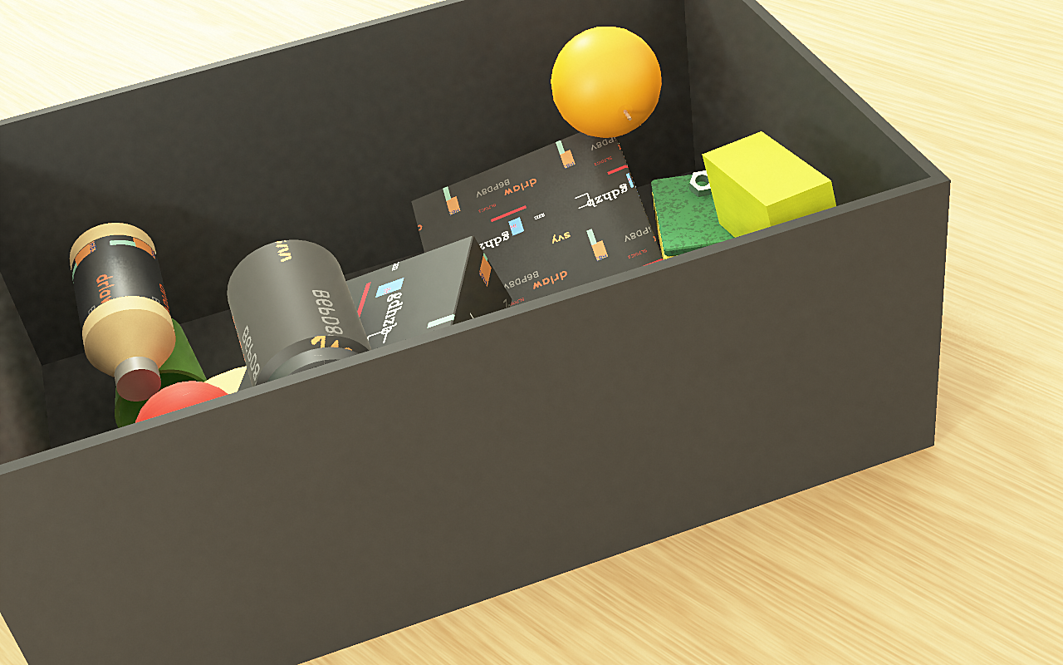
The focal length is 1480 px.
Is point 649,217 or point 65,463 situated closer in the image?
point 65,463

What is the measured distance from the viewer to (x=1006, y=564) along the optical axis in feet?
3.06

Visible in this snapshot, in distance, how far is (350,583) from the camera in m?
0.92

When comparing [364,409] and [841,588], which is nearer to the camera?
[364,409]

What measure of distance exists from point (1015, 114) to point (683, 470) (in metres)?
0.57

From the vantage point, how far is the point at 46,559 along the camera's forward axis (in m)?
0.83

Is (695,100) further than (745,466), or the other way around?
(695,100)

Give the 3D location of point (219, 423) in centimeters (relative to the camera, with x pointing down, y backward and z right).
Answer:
(5.0, -81.2, -17.1)

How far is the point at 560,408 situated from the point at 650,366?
0.197 feet

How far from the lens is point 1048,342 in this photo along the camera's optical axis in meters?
1.09

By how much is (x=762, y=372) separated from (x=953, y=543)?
17.0cm

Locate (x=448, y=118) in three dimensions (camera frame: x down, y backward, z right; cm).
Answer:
(-17.4, -120.3, -6.7)

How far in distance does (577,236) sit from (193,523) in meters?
0.37

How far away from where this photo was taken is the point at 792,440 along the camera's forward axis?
97.1cm

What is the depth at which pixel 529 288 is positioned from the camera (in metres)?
1.07

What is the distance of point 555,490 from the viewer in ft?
3.04

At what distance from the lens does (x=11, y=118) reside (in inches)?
42.97
